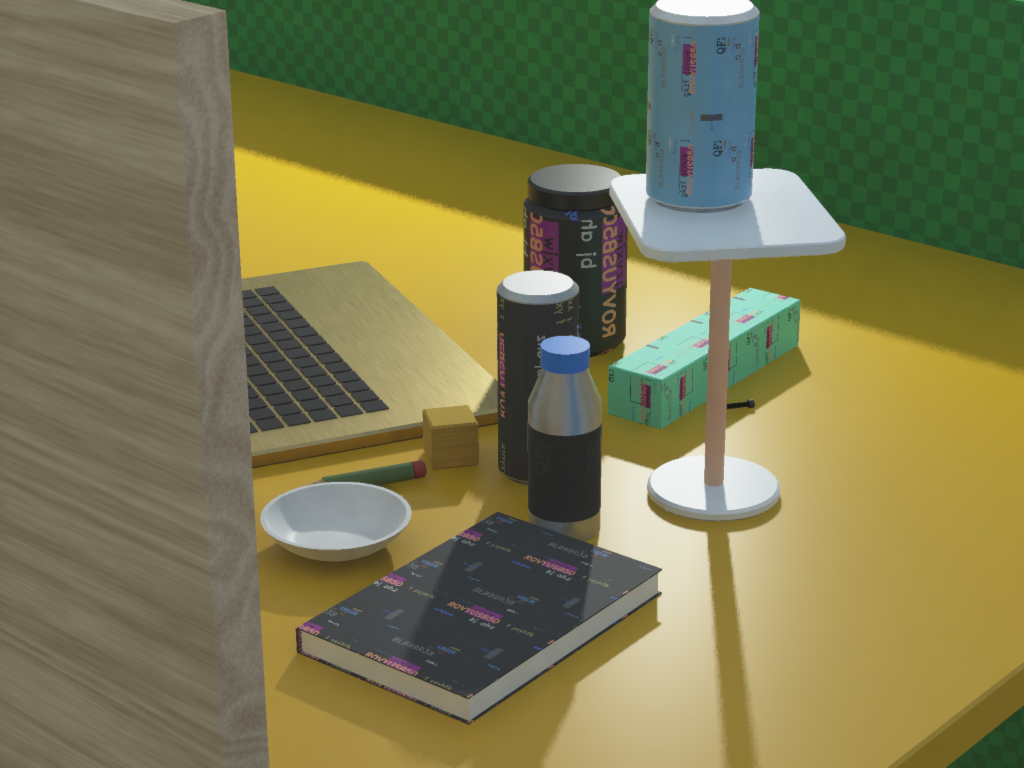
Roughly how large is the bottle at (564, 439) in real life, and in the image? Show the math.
Actual size ≈ 12.4 cm
Edges: (564, 336), (564, 534)
Size in pixels = 534 - 336 = 198 px
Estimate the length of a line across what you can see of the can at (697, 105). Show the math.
Actual size ≈ 6.5 cm
Edges: (647, 105), (755, 107)
Size in pixels = √((755 - 647)² + (107 - 105)²) = 108 px
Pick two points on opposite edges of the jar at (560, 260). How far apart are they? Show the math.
Actual size ≈ 7.6 cm
Edges: (524, 260), (626, 260)
Size in pixels = 626 - 524 = 102 px
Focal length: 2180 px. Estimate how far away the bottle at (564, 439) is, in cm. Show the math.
Distance from the camera = focal length × actual size / size in pixels = 2180 × 12.4 / 198 = 136.5 cm
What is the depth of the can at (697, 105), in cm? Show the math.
Distance from the camera = focal length × actual size / size in pixels = 2180 × 6.5 / 108 = 131.2 cm
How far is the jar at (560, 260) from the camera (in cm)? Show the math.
Distance from the camera = focal length × actual size / size in pixels = 2180 × 7.6 / 102 = 162.4 cm
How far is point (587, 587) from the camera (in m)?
1.269
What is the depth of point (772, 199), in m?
1.356
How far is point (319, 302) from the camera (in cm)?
170.8
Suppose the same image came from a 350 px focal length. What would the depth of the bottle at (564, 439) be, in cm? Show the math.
Distance from the camera = focal length × actual size / size in pixels = 350 × 12.4 / 198 = 21.9 cm
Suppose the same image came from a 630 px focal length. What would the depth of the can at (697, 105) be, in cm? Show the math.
Distance from the camera = focal length × actual size / size in pixels = 630 × 6.5 / 108 = 37.9 cm
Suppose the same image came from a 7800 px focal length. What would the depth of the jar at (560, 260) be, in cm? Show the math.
Distance from the camera = focal length × actual size / size in pixels = 7800 × 7.6 / 102 = 581.2 cm
